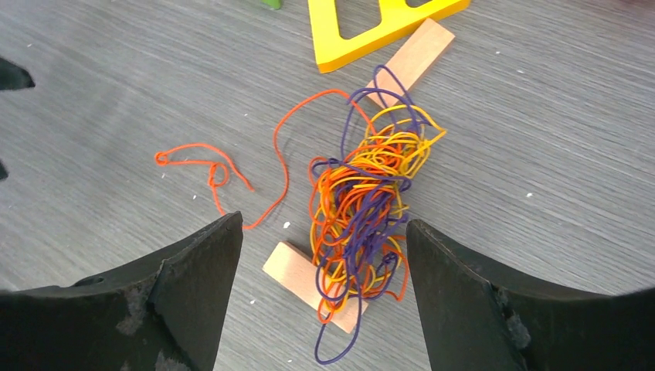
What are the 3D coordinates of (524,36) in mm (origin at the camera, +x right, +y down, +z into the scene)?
(146, -112, 246)

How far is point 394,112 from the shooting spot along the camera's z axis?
0.831 ft

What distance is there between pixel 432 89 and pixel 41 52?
0.366 meters

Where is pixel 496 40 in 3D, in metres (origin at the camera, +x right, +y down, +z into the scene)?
(0.126, -0.110, 0.250)

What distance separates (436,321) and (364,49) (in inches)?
8.26

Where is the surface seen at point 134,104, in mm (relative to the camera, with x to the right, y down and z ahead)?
(-172, -72, 293)

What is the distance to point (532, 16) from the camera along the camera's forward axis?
24.8 cm

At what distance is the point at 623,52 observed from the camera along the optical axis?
0.766ft

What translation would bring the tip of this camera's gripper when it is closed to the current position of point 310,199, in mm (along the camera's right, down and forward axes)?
(-11, -7, 102)

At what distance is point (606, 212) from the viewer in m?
0.220

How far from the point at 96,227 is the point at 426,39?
0.307 meters

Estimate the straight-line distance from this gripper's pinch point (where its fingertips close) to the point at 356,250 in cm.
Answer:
5.4

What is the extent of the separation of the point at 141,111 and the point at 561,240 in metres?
0.342

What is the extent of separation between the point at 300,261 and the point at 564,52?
243mm

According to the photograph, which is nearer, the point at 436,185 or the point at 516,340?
the point at 516,340

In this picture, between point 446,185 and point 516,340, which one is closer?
point 516,340

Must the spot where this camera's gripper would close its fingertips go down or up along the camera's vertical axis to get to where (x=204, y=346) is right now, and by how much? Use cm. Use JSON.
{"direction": "down", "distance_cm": 3.5}

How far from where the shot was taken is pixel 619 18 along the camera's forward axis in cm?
23.8

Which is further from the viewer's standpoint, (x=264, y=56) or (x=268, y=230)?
(x=264, y=56)

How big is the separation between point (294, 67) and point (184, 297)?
222 millimetres

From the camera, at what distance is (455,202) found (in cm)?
23.7

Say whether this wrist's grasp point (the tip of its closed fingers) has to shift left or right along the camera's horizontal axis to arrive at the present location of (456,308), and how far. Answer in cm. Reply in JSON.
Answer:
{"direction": "right", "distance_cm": 3.8}

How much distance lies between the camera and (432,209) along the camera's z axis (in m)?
0.239

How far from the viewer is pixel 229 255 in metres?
0.132

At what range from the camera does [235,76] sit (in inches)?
11.05

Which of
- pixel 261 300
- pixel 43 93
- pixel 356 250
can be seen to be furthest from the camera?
pixel 43 93

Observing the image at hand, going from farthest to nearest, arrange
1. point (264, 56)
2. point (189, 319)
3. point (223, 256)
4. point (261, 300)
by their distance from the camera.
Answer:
point (264, 56), point (261, 300), point (223, 256), point (189, 319)
